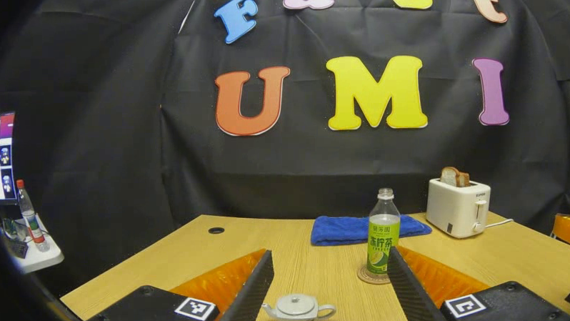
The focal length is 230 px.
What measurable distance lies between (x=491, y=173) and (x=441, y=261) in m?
0.458

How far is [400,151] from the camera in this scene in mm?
659

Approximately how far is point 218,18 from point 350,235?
1188 mm

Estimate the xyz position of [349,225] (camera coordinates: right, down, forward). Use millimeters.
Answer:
(178, 211, 605)

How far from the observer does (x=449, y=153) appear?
612 mm

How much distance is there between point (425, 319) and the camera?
6.0 cm

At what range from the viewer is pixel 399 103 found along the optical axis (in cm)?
65.8

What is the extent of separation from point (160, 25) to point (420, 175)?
1.355 m

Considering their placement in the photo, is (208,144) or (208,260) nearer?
(208,260)

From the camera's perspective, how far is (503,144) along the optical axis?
1.709ft

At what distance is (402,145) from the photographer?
2.158 ft

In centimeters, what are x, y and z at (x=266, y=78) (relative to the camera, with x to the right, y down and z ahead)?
(-7.8, -34.5, 81.1)

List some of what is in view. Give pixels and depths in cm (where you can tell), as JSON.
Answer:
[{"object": "desk", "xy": [513, 262]}, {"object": "water bottle", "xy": [382, 233]}, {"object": "coaster", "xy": [373, 276], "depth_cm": 36.2}, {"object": "teapot", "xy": [298, 313], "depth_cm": 22.7}]

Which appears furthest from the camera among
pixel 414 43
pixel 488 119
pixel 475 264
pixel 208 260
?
pixel 414 43

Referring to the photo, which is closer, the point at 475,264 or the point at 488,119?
the point at 475,264

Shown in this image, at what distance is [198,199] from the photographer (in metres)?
0.870

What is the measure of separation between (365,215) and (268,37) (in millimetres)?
865

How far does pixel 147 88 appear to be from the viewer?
2.661 ft
